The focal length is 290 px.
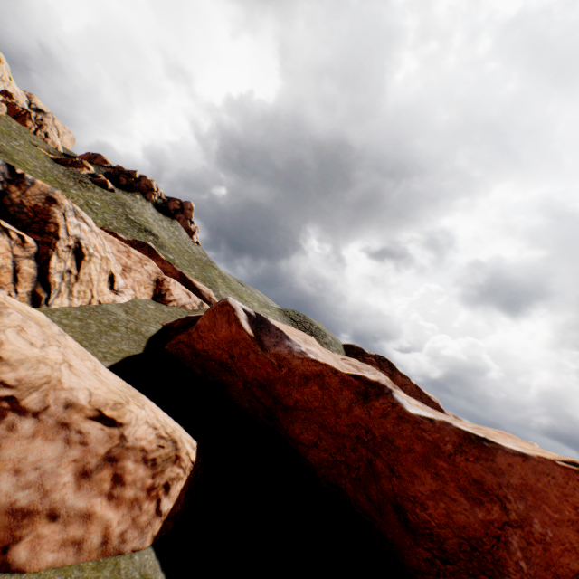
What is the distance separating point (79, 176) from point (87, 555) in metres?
61.3

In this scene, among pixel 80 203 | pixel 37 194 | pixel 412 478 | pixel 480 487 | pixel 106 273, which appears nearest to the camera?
pixel 480 487

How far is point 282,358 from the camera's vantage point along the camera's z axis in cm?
1661

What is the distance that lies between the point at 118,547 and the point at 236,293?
4747cm

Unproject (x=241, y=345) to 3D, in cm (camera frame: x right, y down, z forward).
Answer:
(-298, 342, 1781)

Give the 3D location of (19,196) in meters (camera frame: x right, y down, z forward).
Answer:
(-15.65, -5.38, 16.78)

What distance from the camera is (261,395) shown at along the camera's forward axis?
17.8 m

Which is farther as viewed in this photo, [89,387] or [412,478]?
[412,478]

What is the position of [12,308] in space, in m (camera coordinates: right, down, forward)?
(-9.78, 0.65, 10.21)

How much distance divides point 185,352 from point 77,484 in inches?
479

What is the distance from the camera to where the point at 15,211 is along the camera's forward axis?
53.8ft

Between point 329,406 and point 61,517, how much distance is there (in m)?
11.3

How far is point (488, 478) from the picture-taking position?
1138 centimetres

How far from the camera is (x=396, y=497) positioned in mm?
13391

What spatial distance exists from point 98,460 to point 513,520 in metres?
15.0

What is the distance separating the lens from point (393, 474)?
44.1 ft

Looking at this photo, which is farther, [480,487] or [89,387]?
[480,487]

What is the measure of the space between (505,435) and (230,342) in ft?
55.2

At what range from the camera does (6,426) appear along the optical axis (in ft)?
24.2

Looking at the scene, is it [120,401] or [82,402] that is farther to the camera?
[120,401]

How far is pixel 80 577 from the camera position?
701cm

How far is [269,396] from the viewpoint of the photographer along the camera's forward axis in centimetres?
1753

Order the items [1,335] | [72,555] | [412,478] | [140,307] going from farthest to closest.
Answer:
1. [140,307]
2. [412,478]
3. [1,335]
4. [72,555]
